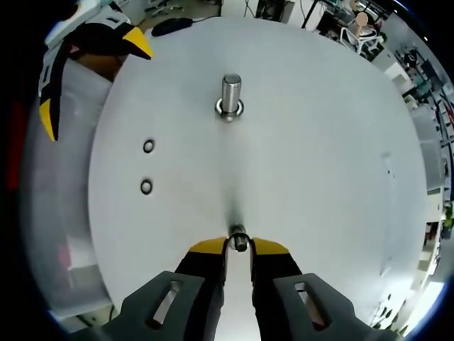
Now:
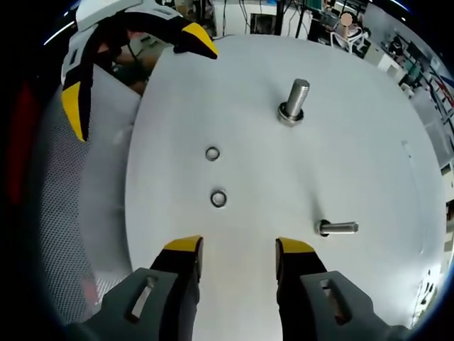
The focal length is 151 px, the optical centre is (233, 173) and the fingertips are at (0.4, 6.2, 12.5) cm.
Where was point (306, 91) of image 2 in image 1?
[237, 87]
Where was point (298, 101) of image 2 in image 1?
[232, 98]
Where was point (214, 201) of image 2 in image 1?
[143, 189]
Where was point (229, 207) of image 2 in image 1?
[153, 196]
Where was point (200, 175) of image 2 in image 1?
[135, 165]
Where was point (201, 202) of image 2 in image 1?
[134, 188]
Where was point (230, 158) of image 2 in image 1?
[163, 151]
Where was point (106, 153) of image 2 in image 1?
[78, 137]
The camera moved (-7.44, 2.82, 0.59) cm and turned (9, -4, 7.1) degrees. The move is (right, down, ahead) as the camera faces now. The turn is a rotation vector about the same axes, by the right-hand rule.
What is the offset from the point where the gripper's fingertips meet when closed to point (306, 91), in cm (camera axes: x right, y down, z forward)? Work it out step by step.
Same point in image 1: (237, 87)
Lens distortion: too large to triangulate
Depth by eye ≈ 13.2 cm
Right of the camera ≈ 7.9 cm
Down from the camera ≈ -8.9 cm
Offset = (right, down, depth) - fingertips = (7.9, -8.9, 13.2) - (0.4, 6.2, 12.5) = (7.5, -15.1, 0.7) cm
If I closed now, would that point be between the fingertips? no
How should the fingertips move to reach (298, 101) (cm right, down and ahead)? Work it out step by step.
Same point in image 1: (232, 98)
Lens distortion: too large to triangulate
Depth by eye ≈ 14.8 cm
Right of the camera ≈ 7.5 cm
Down from the camera ≈ -8.2 cm
Offset = (right, down, depth) - fingertips = (7.5, -8.2, 14.8) - (0.4, 6.2, 12.5) = (7.1, -14.4, 2.3) cm
If I closed now, would that point be between the fingertips? no
